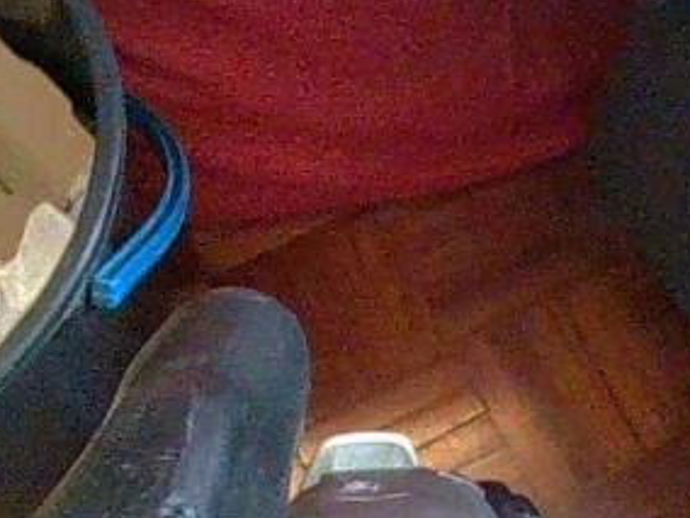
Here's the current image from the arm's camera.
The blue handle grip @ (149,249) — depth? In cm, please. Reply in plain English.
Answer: The depth is 40.7 cm.
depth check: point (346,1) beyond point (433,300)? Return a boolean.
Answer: False
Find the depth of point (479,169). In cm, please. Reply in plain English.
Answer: It's 68.2 cm away.
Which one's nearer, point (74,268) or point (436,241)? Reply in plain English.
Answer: Point (74,268) is closest.
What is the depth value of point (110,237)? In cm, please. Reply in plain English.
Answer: It's roughly 39.8 cm from the lens.
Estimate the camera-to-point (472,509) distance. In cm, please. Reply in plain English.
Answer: Maybe 22.2 cm.
